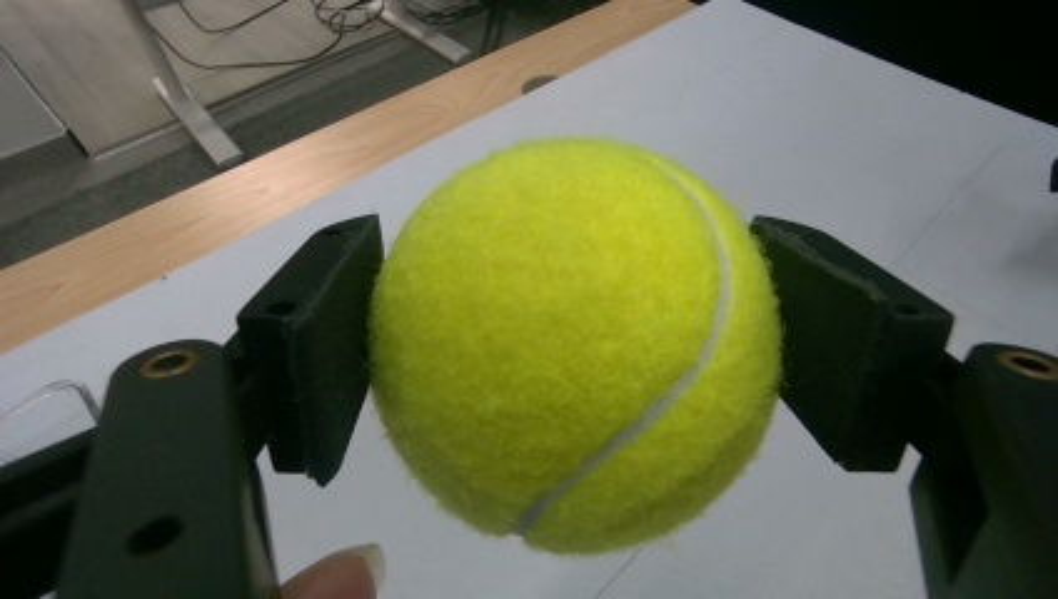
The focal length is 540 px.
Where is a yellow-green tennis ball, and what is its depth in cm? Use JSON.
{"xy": [575, 310], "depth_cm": 7.7}
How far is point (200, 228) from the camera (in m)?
0.390
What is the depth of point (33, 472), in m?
0.066
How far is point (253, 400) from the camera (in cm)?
7.8
